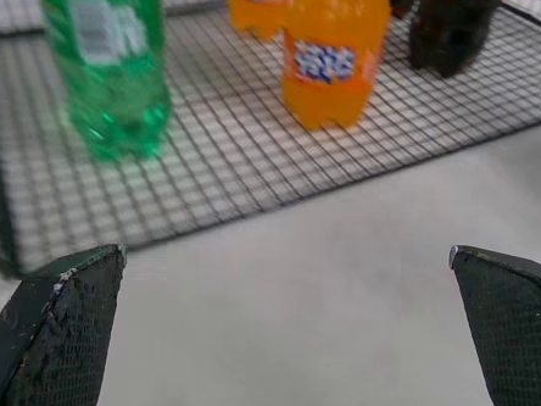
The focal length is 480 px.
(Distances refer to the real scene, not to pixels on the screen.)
- dist the point at <512, 37> to the point at <408, 182>: 9.4 inches.
- the point at <145, 234> camera depth: 9.6 inches.
- farther from camera (the point at <512, 37> vs the point at <507, 400>): The point at <512, 37>.
- the point at <408, 182> vs the point at <14, 309> closest: The point at <14, 309>.
- the point at <408, 45> to the point at <14, 309> dist: 15.1 inches.
